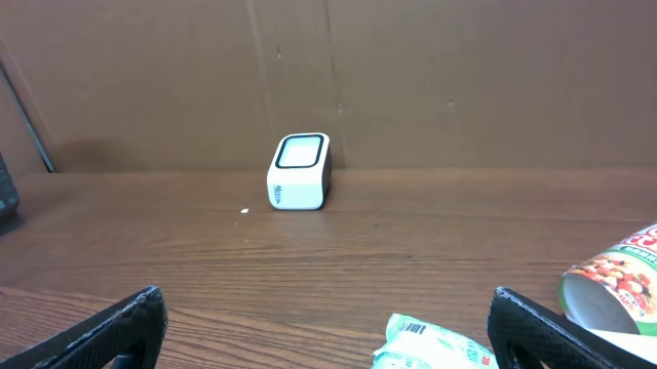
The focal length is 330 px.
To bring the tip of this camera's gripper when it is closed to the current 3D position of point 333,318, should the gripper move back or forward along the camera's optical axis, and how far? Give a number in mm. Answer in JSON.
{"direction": "forward", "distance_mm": 232}

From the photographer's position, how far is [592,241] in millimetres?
377

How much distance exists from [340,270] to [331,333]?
88 millimetres

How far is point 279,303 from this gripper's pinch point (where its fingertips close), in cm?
27.9

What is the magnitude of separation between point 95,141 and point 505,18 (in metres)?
0.912

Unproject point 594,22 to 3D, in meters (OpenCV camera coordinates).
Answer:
(0.374, -0.224, 0.458)

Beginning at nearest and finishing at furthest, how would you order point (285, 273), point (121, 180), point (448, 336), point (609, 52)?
point (448, 336), point (285, 273), point (609, 52), point (121, 180)

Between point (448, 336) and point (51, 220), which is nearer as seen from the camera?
point (448, 336)

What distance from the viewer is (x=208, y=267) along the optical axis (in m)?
0.427

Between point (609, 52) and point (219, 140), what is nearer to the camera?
point (609, 52)

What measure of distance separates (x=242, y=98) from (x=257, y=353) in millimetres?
491

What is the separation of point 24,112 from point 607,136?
1.258 meters

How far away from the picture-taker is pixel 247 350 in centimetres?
30.5

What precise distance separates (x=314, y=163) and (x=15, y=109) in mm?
854

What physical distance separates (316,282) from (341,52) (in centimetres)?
38.8

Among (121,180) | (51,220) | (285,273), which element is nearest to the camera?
(285,273)

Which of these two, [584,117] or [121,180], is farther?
[121,180]

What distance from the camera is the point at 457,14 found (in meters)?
0.498

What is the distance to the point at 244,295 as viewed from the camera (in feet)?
1.218

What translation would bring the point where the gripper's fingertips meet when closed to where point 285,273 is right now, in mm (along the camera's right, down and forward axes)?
(-47, 73, 302)

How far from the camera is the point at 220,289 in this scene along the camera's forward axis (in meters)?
0.386

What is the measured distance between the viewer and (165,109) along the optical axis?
720 mm

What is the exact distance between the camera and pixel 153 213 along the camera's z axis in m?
0.590

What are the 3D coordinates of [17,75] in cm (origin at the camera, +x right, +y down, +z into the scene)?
(-74.0, -26.0, 79.5)

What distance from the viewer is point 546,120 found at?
0.527 meters

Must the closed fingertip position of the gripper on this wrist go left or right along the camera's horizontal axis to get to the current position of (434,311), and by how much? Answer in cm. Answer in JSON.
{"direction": "right", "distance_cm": 10.5}

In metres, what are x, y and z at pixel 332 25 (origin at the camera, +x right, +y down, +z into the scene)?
(0.011, -0.263, 0.552)
